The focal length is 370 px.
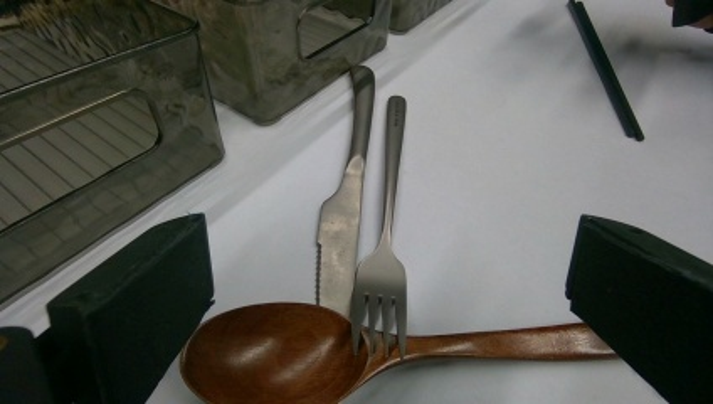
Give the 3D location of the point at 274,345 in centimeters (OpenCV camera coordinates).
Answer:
(-3.0, 5.3, 13.5)

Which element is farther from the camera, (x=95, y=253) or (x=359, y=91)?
(x=359, y=91)

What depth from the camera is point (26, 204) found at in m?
0.183

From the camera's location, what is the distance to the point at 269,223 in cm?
18.6

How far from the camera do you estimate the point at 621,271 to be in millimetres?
73

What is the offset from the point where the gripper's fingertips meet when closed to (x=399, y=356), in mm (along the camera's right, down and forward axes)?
(7, 52, 27)

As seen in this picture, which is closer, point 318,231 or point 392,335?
point 392,335

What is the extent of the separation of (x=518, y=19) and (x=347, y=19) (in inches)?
7.63

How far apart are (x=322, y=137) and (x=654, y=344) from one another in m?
0.195

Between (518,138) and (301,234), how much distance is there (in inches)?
6.33

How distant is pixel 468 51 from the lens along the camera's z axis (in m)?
0.320

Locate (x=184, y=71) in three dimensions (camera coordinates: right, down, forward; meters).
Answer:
(-0.079, -0.060, 0.166)

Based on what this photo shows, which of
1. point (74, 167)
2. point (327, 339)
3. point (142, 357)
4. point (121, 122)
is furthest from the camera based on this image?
point (121, 122)

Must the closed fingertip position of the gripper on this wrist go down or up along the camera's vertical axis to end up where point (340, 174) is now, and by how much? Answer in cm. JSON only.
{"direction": "up", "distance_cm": 2.4}

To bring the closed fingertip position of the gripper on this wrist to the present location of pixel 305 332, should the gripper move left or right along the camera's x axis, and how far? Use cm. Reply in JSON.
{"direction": "left", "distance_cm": 2.9}

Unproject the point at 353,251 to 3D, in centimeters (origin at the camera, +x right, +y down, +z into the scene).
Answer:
(-0.1, 2.4, 17.7)

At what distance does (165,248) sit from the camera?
6.8 centimetres

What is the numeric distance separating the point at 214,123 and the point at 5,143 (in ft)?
0.287

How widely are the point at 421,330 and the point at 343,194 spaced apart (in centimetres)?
8.2

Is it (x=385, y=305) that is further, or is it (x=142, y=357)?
(x=385, y=305)

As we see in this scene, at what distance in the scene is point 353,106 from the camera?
25.5cm

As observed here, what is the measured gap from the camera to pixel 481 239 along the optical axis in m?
0.188

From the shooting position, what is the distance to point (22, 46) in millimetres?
282

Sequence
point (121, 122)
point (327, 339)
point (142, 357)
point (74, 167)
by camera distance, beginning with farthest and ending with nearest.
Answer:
point (121, 122), point (74, 167), point (327, 339), point (142, 357)

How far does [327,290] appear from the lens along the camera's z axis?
0.536 ft

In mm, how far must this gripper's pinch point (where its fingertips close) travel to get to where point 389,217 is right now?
78

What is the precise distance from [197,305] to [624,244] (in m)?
0.090
